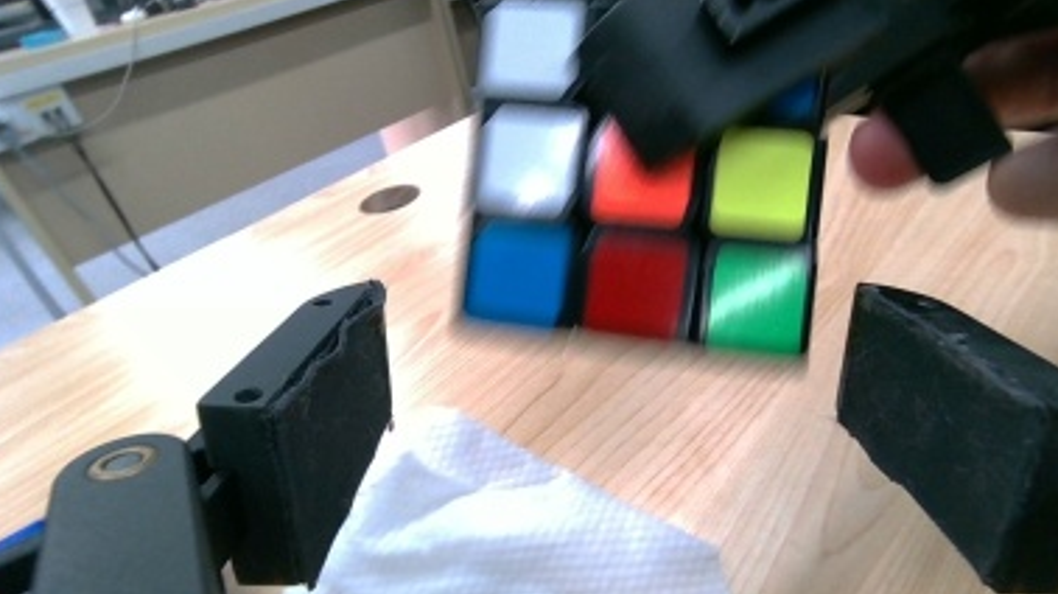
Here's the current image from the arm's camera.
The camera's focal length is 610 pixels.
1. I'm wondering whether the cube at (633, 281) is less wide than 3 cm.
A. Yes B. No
A
